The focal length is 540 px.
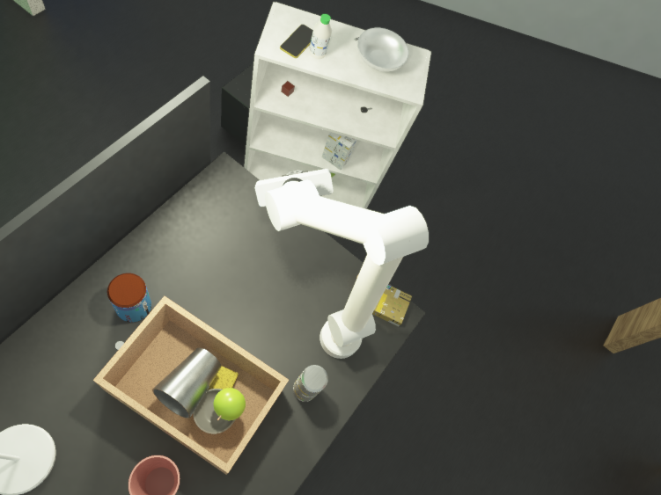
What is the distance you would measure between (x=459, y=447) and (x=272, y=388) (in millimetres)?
1264

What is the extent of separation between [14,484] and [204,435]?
1.128 feet

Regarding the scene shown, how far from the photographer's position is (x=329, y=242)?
1334mm

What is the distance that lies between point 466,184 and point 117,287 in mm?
1968

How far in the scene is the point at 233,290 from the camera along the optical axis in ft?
4.052

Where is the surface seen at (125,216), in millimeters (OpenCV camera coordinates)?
(-495, -74, 1303)

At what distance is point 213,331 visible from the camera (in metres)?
1.068

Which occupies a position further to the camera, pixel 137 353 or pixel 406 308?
pixel 406 308

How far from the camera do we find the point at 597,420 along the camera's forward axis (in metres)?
2.280

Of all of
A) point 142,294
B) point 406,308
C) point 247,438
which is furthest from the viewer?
point 406,308

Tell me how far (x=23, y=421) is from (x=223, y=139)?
65.71 inches

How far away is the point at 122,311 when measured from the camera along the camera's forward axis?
1091 millimetres

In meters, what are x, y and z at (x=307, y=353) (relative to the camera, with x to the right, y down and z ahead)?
(-0.051, 0.240, 1.208)

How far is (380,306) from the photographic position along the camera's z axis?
1262 mm

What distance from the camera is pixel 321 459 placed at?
6.567ft

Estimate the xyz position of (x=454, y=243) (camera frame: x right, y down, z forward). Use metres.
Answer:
(0.581, -0.020, 2.503)

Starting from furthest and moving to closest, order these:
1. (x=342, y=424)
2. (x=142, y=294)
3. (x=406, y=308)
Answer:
1. (x=406, y=308)
2. (x=342, y=424)
3. (x=142, y=294)

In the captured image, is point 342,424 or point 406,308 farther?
point 406,308

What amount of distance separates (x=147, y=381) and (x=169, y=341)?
9.2 centimetres

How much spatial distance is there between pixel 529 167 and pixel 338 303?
6.238 feet

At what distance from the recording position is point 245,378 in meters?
1.157

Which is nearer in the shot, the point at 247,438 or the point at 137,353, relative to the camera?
the point at 247,438

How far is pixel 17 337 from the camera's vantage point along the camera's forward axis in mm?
1106
